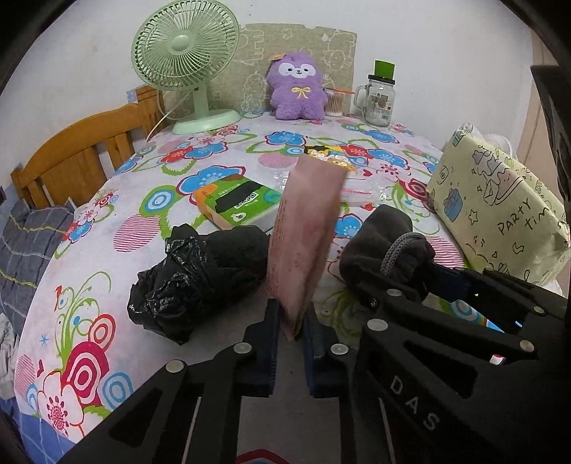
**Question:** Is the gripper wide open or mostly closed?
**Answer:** The gripper is mostly closed, with its finger tips near each other.

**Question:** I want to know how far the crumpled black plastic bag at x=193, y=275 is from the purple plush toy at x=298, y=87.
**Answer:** approx. 0.496 m

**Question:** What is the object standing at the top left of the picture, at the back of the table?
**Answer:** It is a pale green electric fan.

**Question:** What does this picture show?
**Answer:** A black gripper reaches over a table with a colorful floral cloth, where various objects are laid out, including a fan, a plush toy, a jar and some crumpled items.

